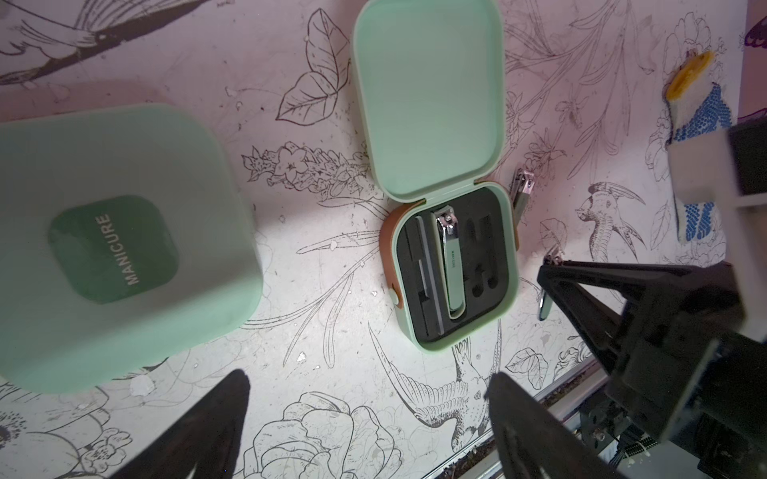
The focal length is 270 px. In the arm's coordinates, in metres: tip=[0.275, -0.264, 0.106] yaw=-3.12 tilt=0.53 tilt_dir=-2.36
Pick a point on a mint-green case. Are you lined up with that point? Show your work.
Mint-green case: at (132, 272)
Where the gripper would land: (316, 299)
Gap right in the picture ≈ -0.087 m
Gap up in the picture ≈ 0.033 m
Picture right, in the arm's axes = (cos(yaw), sin(yaw)) = (cos(-3.12), sin(-3.12)) = (-1.000, -0.022)
Picture up, in the arm's axes = (-sin(yaw), cos(yaw)) = (0.022, -1.000)
Move = gap right · picture right + gap up · picture up = -0.087 · (-1.000, -0.022) + 0.033 · (0.022, -1.000) = (0.088, -0.031) m
New position = tip + move = (0.275, -0.264) + (0.088, -0.031) = (0.363, -0.295) m
Distance to move = √(0.088² + (-0.031)²) = 0.093 m
Lined up (within 0.02 m)? 0.093 ≥ 0.02, so no
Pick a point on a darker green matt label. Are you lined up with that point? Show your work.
Darker green matt label: at (110, 242)
Where the gripper would land: (316, 299)
Gap right in the picture ≈ -0.094 m
Gap up in the picture ≈ 0.046 m
Picture right, in the arm's axes = (cos(yaw), sin(yaw)) = (cos(-3.12), sin(-3.12)) = (-1.000, -0.022)
Picture up, in the arm's axes = (-sin(yaw), cos(yaw)) = (0.022, -1.000)
Move = gap right · picture right + gap up · picture up = -0.094 · (-1.000, -0.022) + 0.046 · (0.022, -1.000) = (0.095, -0.044) m
New position = tip + move = (0.275, -0.264) + (0.095, -0.044) = (0.370, -0.308) m
Distance to move = √(0.095² + (-0.044)²) = 0.105 m
Lined up (within 0.02 m)? 0.105 ≥ 0.02, so no
